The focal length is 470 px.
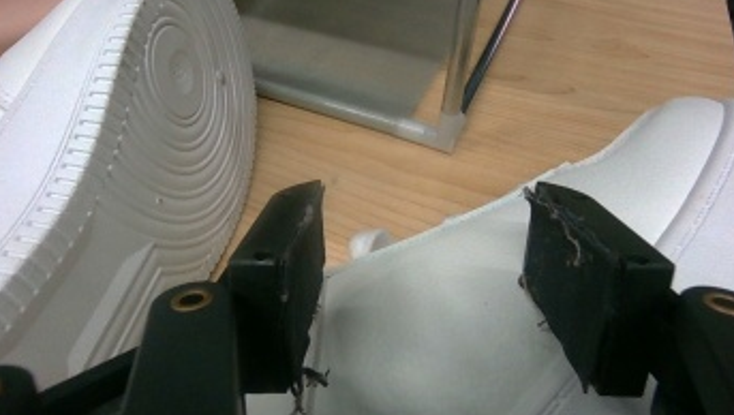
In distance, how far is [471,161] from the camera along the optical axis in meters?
0.258

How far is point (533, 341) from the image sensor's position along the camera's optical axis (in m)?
0.092

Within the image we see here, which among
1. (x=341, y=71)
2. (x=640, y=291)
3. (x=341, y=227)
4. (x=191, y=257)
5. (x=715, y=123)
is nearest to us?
(x=640, y=291)

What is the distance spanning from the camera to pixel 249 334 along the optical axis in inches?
3.02

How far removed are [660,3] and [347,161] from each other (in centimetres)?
31.8

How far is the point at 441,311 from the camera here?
119 millimetres

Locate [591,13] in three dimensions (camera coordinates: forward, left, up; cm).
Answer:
(36.4, -18.1, 15.6)

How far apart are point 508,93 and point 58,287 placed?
10.26 inches

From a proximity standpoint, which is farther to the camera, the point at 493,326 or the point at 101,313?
the point at 101,313

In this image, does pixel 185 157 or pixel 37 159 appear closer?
pixel 37 159

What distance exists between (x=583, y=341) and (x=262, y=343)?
54 millimetres

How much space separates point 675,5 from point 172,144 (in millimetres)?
410

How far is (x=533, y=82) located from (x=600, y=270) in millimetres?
261

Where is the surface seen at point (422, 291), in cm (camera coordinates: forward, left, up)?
(12.3, -1.5, -2.2)

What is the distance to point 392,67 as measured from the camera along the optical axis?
12.20 inches

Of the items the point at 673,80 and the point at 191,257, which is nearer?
the point at 191,257

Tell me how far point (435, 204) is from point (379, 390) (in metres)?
0.137

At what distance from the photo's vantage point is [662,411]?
0.069 meters

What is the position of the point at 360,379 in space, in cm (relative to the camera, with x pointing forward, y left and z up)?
(11.7, 0.1, -4.3)

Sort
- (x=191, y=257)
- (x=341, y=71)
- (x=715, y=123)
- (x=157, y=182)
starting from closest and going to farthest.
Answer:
(x=715, y=123), (x=157, y=182), (x=191, y=257), (x=341, y=71)

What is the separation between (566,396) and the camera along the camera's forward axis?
0.082m

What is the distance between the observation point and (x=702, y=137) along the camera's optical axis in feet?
0.420

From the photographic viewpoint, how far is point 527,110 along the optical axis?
287mm
